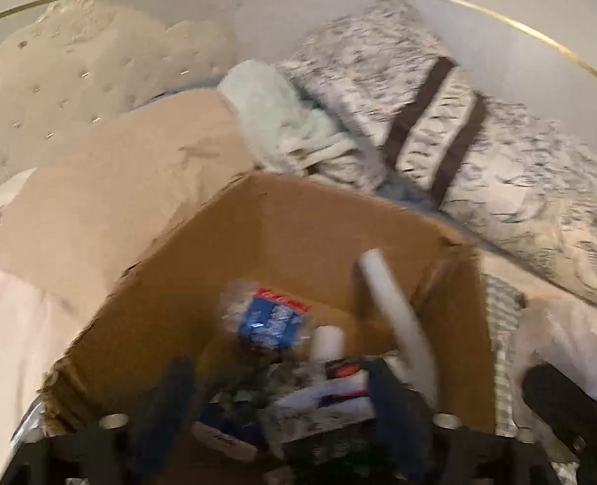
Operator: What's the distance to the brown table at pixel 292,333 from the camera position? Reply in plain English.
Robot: I can't tell, because I don't see any brown table.
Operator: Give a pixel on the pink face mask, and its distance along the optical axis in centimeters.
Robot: I don't see any pink face mask in this image.
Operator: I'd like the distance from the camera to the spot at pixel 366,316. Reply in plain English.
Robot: Around 32.9 cm.
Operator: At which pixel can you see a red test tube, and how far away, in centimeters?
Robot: This image doesn't seem to have a red test tube in it.
